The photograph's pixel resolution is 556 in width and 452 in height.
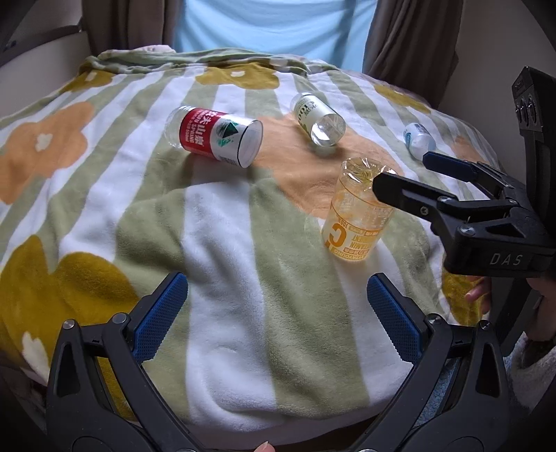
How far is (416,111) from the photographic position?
53.8cm

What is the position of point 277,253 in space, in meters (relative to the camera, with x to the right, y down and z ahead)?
(0.000, 0.033, 0.185)

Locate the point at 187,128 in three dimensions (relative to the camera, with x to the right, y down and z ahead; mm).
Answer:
(-108, -105, 231)

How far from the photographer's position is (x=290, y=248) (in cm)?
19.2

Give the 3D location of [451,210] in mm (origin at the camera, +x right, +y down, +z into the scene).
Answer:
(89, -2, 83)

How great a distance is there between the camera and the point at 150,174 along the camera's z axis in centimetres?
23.6

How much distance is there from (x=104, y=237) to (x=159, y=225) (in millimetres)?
65

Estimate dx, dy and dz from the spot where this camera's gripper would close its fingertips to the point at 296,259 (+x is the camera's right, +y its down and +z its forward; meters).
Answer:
(0.018, 0.004, 0.054)

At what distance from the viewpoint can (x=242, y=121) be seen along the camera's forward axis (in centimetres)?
22.6

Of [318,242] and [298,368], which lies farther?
[318,242]

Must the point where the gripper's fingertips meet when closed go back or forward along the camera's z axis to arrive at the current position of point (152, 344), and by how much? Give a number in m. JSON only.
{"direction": "back", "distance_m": 0.065}

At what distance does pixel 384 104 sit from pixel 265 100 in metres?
0.363

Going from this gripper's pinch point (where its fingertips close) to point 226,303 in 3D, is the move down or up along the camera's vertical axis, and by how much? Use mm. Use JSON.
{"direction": "down", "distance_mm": 32}

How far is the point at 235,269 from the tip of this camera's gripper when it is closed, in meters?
0.049

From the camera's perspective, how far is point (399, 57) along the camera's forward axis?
83.8 cm

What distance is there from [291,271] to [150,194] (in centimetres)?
17.3

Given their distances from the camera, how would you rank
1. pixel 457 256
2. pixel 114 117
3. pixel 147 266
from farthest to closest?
pixel 114 117 > pixel 147 266 > pixel 457 256

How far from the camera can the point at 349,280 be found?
6.95 inches

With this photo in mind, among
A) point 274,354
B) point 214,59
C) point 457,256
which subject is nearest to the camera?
point 457,256

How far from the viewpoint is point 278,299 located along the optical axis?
15.8 cm

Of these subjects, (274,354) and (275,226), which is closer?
(274,354)

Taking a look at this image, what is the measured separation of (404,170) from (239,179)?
280 millimetres

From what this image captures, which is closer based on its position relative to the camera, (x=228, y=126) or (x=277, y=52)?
(x=228, y=126)

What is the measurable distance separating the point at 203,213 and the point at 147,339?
145 millimetres

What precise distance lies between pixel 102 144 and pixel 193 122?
20.4 centimetres

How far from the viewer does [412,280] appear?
18.3 centimetres

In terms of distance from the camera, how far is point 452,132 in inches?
19.68
